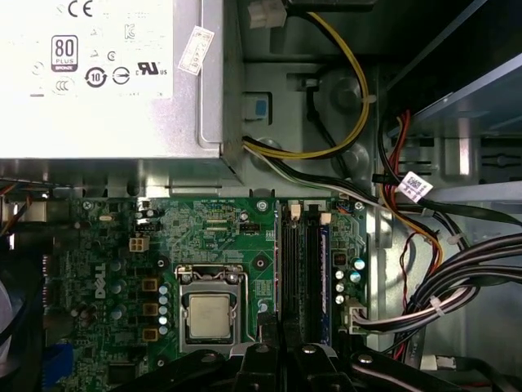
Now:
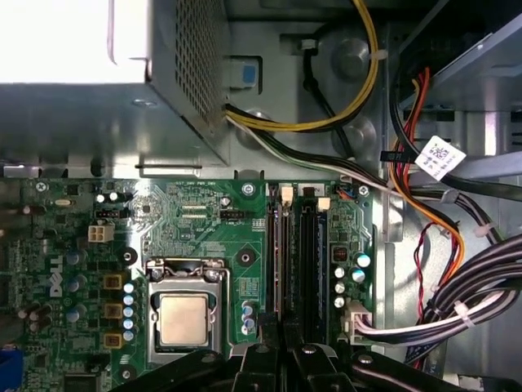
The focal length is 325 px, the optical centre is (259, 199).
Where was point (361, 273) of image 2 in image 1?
[357, 275]
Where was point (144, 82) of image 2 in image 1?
[218, 157]
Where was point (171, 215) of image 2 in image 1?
[197, 228]
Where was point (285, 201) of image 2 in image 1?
[293, 216]
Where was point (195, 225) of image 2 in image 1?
[217, 236]
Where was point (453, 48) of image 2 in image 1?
[426, 97]
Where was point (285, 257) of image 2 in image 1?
[294, 262]
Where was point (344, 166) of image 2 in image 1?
[342, 185]
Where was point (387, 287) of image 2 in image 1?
[380, 286]
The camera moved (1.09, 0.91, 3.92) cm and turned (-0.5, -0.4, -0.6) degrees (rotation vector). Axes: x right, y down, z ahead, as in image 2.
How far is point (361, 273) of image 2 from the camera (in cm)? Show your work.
Match in image 1: (357, 275)
Lens distortion: small
Without the rotation = (357, 275) rotated by (0.5, 0.4, 0.6) degrees = (358, 273)
Shift in x = 358 − 361 = -3 px, too small to triangulate
Depth by eye ≈ 19.5 cm
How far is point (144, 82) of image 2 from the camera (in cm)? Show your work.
Match in image 1: (218, 157)
Lens distortion: small
Without the rotation = (218, 157) rotated by (0.5, 0.4, 0.6) degrees = (221, 154)
Shift in x = 221 − 144 = 77 px
Pixels from centre = 221 − 259 = -38 px
Depth = (focal length × move right − pixels from centre × move ahead) ÷ shift = (325 × 1.09 − (-38) × 3.92) ÷ 77 = (354.25 − (-148.96)) ÷ 77 = 503.21 ÷ 77 = 6.5 cm
